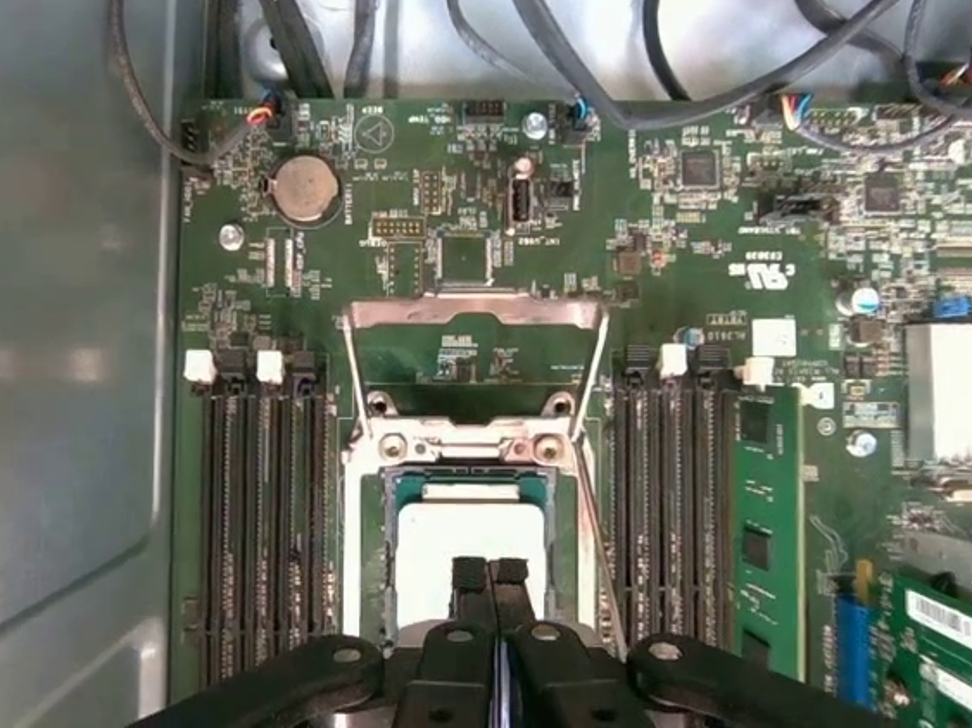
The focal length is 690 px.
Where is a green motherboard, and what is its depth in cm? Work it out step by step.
Location: (703, 292)
Edges: (179, 400), (910, 417)
Span in the image = sqrt((910 - 179)^2 + (417 - 400)^2) = 731 px
Actual span: about 22.6 cm
Depth = focal length * actual span / span in the image = 690 * 22.6 / 731 = 21.3 cm
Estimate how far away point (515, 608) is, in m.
0.129
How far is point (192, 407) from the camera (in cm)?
20.8
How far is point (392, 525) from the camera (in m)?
0.204
